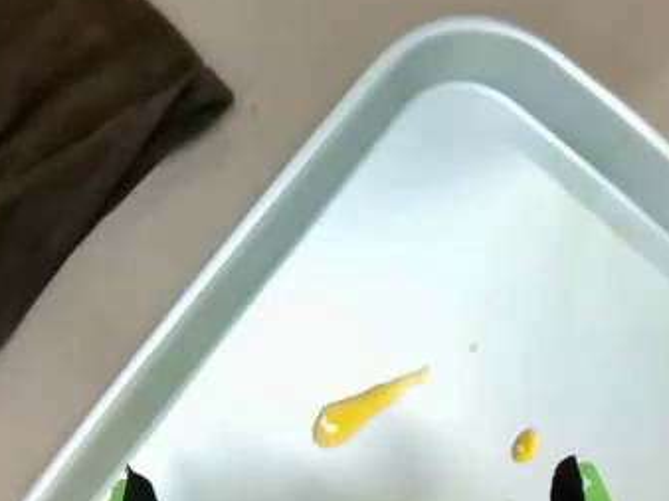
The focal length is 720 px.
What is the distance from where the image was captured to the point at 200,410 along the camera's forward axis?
238mm

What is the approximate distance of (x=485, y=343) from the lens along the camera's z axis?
259 mm

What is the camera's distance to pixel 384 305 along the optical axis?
0.256 metres

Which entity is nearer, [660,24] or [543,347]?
[543,347]

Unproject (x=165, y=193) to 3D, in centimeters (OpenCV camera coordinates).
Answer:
(-6.1, -2.1, 25.5)

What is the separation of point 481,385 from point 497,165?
8.4 cm

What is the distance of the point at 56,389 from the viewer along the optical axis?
235 millimetres

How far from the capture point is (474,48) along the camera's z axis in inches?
10.39

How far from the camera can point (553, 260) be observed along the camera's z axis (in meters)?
0.270

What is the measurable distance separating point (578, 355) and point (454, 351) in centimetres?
5.1

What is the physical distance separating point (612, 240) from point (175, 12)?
0.195 meters

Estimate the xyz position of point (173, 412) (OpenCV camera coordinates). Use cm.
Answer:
(-5.5, 5.5, 23.6)

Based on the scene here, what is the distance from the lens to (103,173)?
240mm

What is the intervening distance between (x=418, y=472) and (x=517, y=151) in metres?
0.128

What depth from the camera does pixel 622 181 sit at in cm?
27.8

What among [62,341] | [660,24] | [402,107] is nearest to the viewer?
[62,341]

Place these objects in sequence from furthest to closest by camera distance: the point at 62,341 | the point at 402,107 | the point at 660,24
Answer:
the point at 660,24, the point at 402,107, the point at 62,341

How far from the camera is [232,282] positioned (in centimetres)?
23.4

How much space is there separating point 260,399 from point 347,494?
1.77 inches

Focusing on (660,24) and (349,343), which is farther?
(660,24)

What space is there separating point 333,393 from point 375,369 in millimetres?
17

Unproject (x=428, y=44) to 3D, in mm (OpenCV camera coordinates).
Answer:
(34, -75, 256)
